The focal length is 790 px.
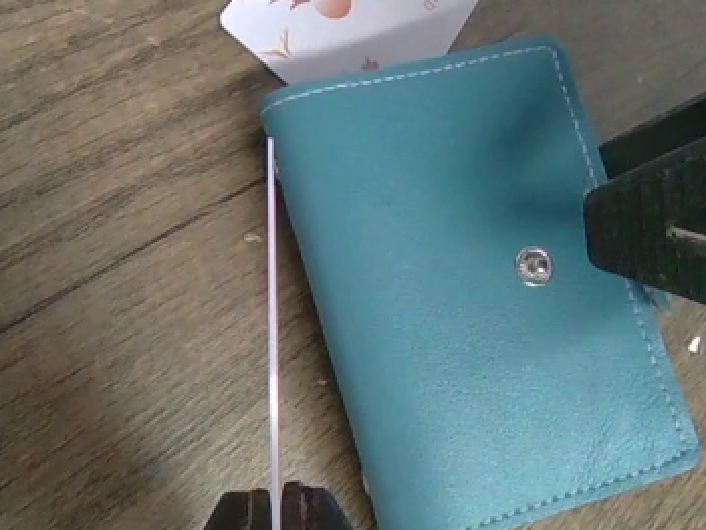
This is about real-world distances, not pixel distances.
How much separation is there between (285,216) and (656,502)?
0.434 ft

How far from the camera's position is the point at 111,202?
167mm

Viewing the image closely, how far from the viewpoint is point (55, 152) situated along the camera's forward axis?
0.16 meters

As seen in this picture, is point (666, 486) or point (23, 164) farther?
point (666, 486)

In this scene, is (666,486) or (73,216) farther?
(666,486)

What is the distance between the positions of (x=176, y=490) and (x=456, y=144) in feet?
0.32

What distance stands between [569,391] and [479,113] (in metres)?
0.07

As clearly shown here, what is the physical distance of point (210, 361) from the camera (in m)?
0.17

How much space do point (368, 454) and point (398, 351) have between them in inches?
0.91

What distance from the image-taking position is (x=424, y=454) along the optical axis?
0.557 feet

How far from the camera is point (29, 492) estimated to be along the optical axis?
0.483 ft

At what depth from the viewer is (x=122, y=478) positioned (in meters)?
0.16

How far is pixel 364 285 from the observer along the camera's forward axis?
172 millimetres

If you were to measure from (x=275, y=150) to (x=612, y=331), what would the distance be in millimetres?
86

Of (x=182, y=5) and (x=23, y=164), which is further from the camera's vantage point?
(x=182, y=5)

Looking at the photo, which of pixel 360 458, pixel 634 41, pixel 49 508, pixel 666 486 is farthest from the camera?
pixel 634 41

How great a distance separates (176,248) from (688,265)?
102mm

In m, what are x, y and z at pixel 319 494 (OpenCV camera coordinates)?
(-0.004, 0.026, 0.089)

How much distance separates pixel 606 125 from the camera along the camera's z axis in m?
0.25

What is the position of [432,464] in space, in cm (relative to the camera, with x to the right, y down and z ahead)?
(1.6, 4.2, 17.0)

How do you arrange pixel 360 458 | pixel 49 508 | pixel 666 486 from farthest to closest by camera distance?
pixel 666 486, pixel 360 458, pixel 49 508

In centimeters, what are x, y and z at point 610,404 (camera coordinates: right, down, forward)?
(5.6, 3.1, 18.2)

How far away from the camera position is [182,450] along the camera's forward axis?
164 millimetres
